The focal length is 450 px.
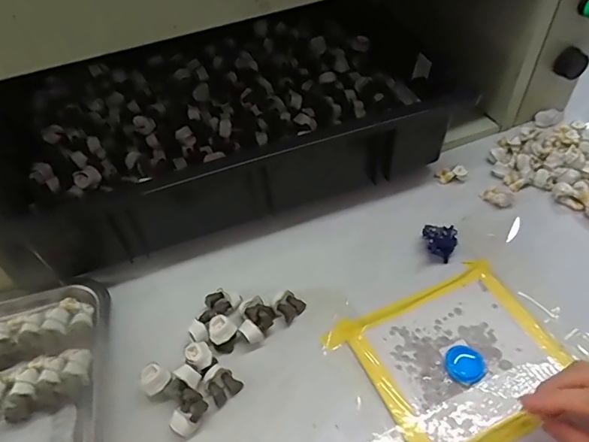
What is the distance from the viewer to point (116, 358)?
369mm

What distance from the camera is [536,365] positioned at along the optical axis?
353 mm

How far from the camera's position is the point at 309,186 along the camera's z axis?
0.486m

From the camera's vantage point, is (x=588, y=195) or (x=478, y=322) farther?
(x=588, y=195)

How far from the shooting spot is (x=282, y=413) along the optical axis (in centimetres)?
35.6

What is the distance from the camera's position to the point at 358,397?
0.356 m

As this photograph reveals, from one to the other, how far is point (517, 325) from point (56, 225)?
16.63 inches

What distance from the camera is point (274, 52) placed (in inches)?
22.90

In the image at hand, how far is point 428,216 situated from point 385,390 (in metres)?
0.186

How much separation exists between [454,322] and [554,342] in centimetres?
8.2

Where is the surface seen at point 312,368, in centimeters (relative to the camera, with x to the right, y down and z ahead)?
(1.5, 12.2, 37.3)

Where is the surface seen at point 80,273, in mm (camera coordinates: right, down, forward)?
(-207, 50, 435)

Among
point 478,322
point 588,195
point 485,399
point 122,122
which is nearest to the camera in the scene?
point 485,399

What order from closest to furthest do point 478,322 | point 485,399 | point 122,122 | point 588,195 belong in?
point 485,399 → point 478,322 → point 588,195 → point 122,122

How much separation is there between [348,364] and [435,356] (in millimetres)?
70

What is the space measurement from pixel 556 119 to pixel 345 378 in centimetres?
41.2

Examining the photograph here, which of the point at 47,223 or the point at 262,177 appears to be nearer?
the point at 47,223

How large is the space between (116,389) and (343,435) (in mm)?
181

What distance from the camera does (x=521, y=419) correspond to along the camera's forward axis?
12.83 inches

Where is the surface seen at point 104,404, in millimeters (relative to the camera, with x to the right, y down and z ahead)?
(-147, 141, 348)

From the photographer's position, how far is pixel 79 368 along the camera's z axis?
0.362m

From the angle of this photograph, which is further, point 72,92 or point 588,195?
point 72,92

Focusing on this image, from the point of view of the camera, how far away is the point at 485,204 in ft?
1.559
